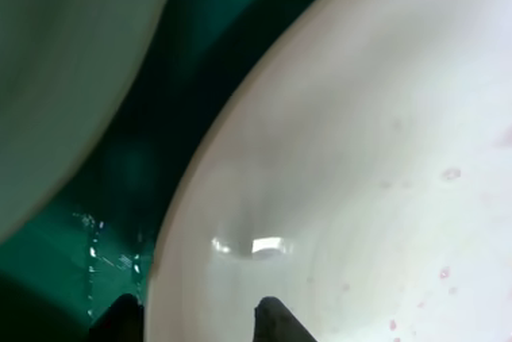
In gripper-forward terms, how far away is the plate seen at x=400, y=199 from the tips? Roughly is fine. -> ~0.02 m
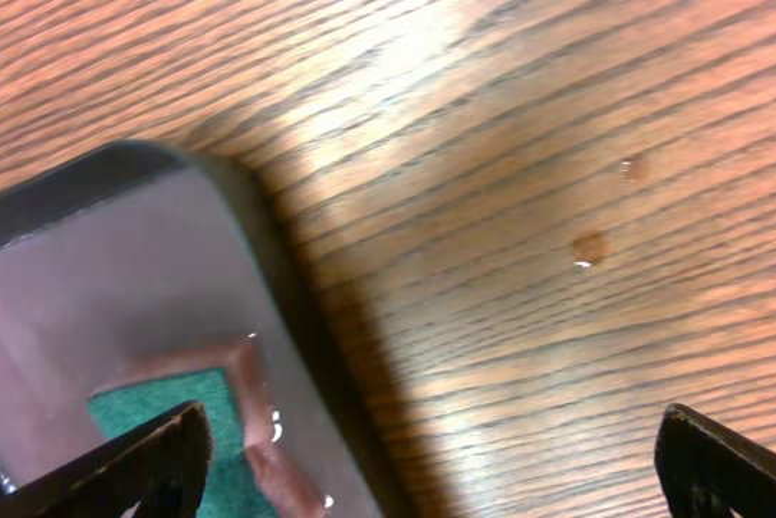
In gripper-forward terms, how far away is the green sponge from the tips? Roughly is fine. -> ~0.05 m
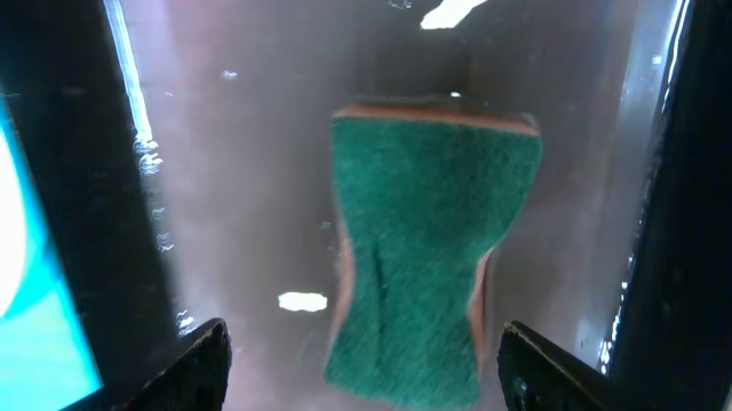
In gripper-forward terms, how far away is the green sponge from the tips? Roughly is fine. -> ~0.02 m
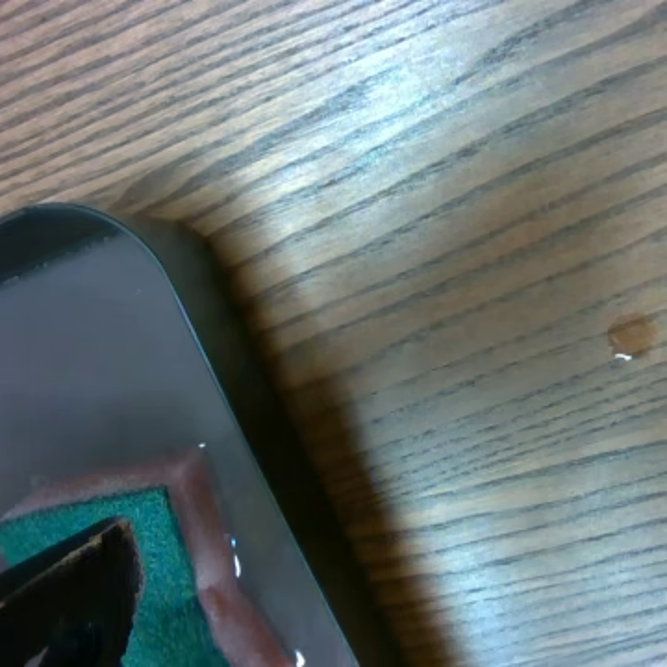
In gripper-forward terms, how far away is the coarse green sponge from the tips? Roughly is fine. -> ~0.05 m
